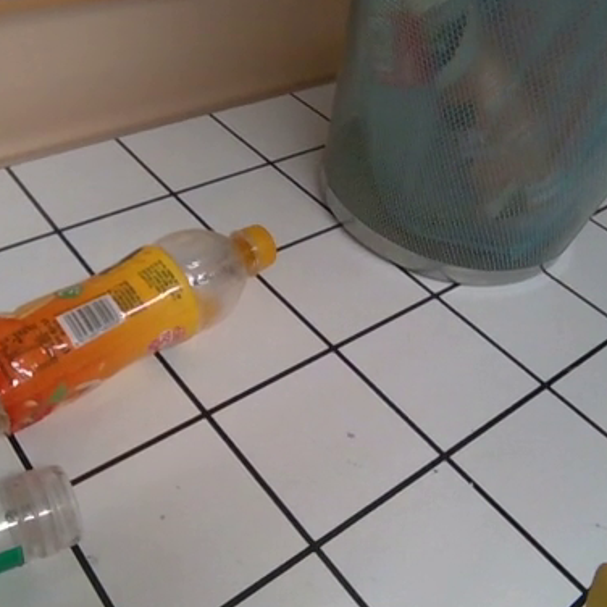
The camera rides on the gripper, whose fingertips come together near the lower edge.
Right now, the bottle seen at 28,360 is 25.9 centimetres from the gripper tips.
